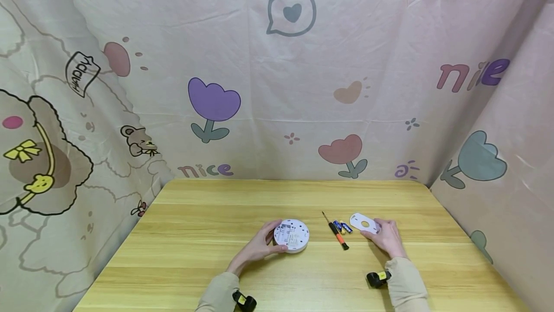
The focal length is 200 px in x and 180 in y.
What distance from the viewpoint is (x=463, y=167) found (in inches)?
23.03

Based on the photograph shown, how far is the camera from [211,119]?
23.52 inches

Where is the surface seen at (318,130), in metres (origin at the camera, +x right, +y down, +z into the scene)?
(0.114, -0.086, 0.627)

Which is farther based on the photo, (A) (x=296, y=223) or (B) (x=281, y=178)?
(B) (x=281, y=178)

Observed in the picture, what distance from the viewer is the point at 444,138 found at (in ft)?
2.10

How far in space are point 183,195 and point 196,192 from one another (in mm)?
43

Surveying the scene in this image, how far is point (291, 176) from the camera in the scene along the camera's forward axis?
2.560ft

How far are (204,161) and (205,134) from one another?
5.51 inches

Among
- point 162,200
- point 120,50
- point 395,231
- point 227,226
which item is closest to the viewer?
point 120,50

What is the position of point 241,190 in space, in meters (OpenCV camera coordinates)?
(-0.151, 0.146, 0.737)

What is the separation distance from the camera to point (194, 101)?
563 mm

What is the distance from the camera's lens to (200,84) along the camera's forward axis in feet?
1.73

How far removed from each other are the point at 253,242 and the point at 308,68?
0.49 metres

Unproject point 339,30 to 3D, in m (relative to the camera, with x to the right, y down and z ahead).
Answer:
(0.127, -0.310, 0.450)

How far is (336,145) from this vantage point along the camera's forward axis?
676mm

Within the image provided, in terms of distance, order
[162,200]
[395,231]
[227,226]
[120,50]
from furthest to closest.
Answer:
[162,200] > [227,226] > [395,231] > [120,50]

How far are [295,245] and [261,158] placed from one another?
1.076 ft

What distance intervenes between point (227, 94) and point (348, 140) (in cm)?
40.7

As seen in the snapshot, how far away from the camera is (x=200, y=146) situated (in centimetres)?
67.1

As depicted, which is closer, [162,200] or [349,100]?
[349,100]

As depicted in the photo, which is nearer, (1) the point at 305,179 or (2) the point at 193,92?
(2) the point at 193,92

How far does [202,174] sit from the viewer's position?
2.532ft

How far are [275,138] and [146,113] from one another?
38.1cm
